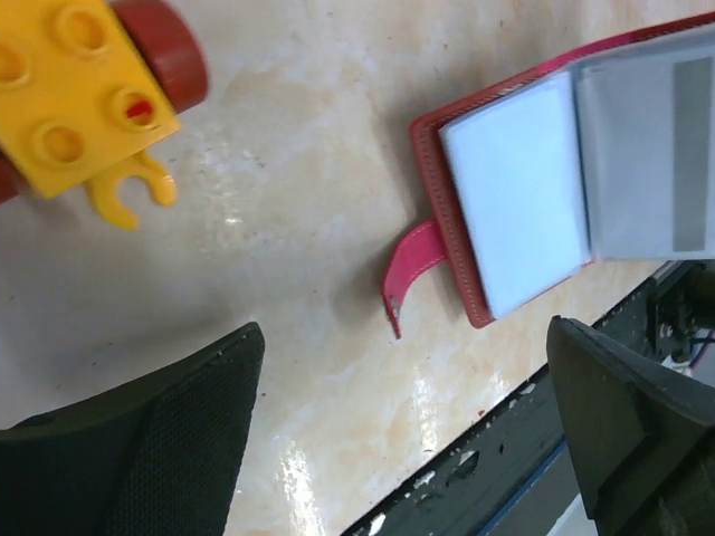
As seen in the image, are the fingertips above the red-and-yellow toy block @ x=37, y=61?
no
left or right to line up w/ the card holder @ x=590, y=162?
right
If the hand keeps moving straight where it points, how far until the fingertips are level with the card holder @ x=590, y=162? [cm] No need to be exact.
9 centimetres
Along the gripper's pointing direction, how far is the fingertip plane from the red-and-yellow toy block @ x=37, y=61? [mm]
6 millimetres
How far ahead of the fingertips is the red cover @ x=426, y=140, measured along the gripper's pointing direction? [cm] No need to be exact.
8 centimetres
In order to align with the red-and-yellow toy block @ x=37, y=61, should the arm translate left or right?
left
